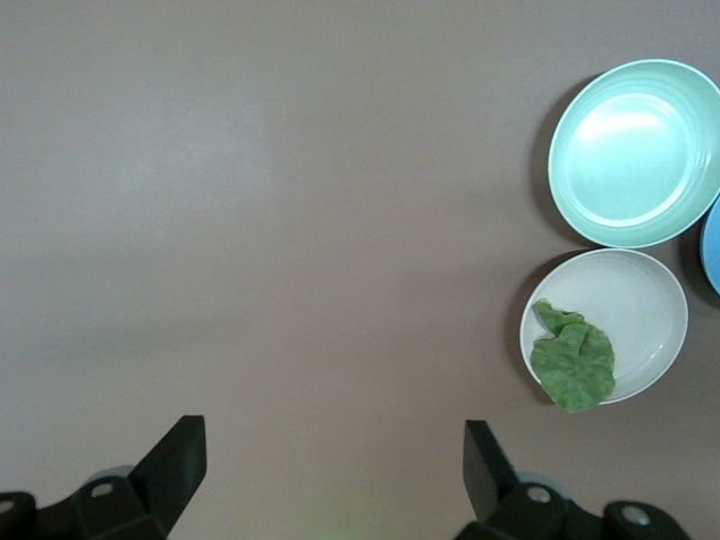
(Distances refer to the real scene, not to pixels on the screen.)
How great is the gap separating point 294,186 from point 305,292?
0.415ft

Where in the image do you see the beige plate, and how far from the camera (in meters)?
(638, 300), 0.527 meters

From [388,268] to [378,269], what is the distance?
0.040 feet

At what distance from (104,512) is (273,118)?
0.452m

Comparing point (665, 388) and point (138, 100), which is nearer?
point (138, 100)

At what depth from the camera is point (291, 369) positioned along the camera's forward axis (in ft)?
1.838

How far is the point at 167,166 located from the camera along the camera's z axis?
0.505 metres

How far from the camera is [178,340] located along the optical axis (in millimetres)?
554

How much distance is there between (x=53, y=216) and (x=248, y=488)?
1.409 ft

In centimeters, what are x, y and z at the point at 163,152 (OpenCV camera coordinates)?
(-22.4, -13.4, 50.2)

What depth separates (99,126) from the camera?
496 mm

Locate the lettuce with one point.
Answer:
[572, 364]

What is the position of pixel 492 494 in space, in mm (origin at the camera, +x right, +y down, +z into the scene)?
(35, 59, 115)

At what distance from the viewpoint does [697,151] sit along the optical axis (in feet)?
1.581

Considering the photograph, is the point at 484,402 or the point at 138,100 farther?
the point at 484,402

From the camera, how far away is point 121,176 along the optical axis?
0.509m

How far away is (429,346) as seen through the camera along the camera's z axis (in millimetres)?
551

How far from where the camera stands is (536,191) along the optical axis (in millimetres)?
506

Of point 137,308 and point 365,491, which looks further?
point 365,491
